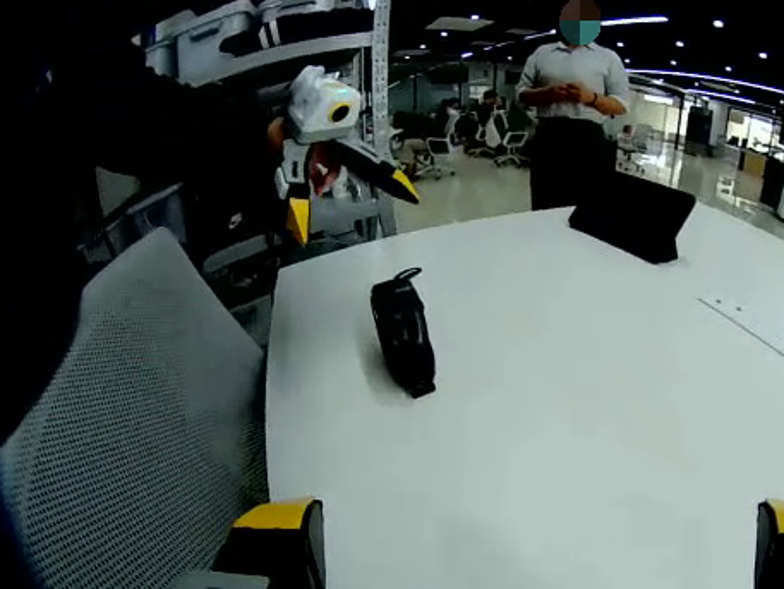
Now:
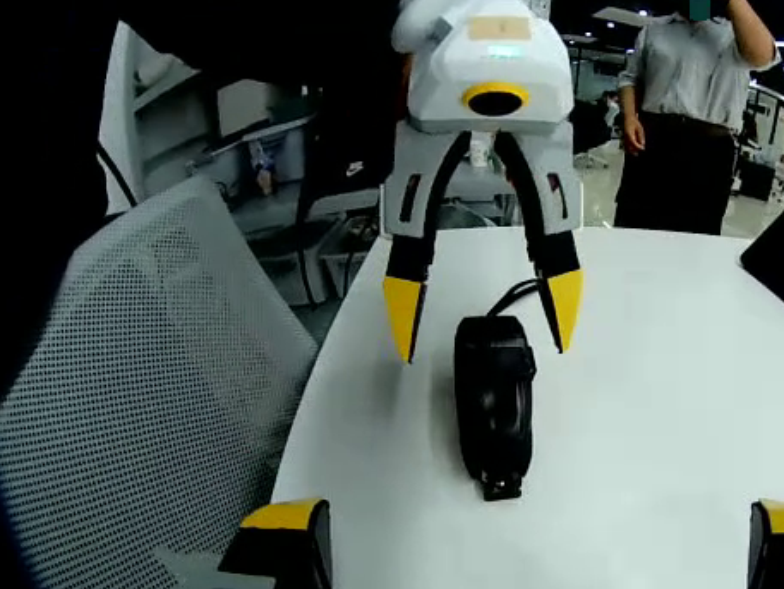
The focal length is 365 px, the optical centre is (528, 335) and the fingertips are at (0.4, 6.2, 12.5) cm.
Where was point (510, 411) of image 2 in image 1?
[414, 326]
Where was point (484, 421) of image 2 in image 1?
[399, 335]
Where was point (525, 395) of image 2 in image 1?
[421, 318]
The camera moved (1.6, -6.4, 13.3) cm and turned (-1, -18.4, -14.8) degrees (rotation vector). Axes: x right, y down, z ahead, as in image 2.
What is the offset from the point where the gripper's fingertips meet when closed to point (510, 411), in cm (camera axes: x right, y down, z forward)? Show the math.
In image 1: (414, 326)
Lens distortion: small
Corrected for the turn = (414, 326) rotated by (1, 18.4, 14.8) degrees = (540, 307)
Disparity in y = 307 − 411 = -104 px
Pixels from centre = 307 − 335 = -28 px
Depth = (focal length × move down − pixels from centre × move ahead) / disparity = (365 × (-6.4) − (-28) × 13.3) / (-104) = (-2336 − (-372.4)) / (-104) = -1963.6 / (-104) = 18.9 cm
Right of the camera = (x − centre x) × depth / focal length = (510 − 528) × 18.9 / 365 = -0.9 cm
Down from the camera = (y − centre y) × depth / focal length = (411 − 335) × 18.9 / 365 = 3.9 cm
From the fingertips = (right, down, depth) − fingertips = (-0.9, 3.9, 18.9) − (0.4, 6.2, 12.5) = (-1.3, -2.3, 6.4) cm
Would closing now pinch that exact spot? no
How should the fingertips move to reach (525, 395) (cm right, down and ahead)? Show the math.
In image 1: (421, 318)
Lens distortion: small
Corrected for the turn = (421, 318) rotated by (1, 18.4, 14.8) degrees = (548, 301)
Disparity in y = 301 − 395 = -94 px
Pixels from centre = 301 − 335 = -34 px
Depth = (focal length × move down − pixels from centre × move ahead) / disparity = (365 × (-6.4) − (-34) × 13.3) / (-94) = (-2336 − (-452.2)) / (-94) = -1883.8 / (-94) = 20.0 cm
Right of the camera = (x − centre x) × depth / focal length = (525 − 528) × 20.0 / 365 = -0.2 cm
Down from the camera = (y − centre y) × depth / focal length = (395 − 335) × 20.0 / 365 = 3.3 cm
From the fingertips = (right, down, depth) − fingertips = (-0.2, 3.3, 20.0) − (0.4, 6.2, 12.5) = (-0.6, -2.9, 7.5) cm
Would closing now pinch that exact spot? no
